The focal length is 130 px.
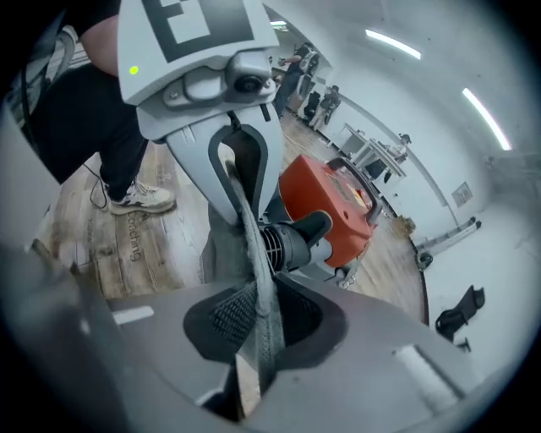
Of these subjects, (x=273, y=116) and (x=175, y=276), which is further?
(x=175, y=276)

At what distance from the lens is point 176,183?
530 mm

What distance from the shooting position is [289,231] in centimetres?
14.5

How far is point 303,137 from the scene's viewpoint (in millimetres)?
2344

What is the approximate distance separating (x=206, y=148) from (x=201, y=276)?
446 mm

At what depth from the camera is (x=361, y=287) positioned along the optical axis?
0.694 metres

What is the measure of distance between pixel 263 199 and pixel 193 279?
1.388 ft

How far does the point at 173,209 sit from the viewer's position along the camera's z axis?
0.461m

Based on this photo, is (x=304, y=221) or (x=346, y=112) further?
(x=346, y=112)

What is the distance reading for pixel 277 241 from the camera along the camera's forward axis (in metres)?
0.134

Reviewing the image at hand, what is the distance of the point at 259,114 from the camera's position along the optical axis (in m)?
0.090

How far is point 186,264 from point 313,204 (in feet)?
1.471

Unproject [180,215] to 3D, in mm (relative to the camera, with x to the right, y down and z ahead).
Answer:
(-362, 17, 464)

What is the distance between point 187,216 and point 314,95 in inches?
200.69

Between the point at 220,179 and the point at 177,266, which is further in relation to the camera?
the point at 177,266

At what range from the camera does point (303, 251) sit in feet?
0.477

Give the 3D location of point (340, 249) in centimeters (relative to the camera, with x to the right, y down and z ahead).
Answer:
(10.3, 5.5, 16.7)

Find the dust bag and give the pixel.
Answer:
(251, 253)
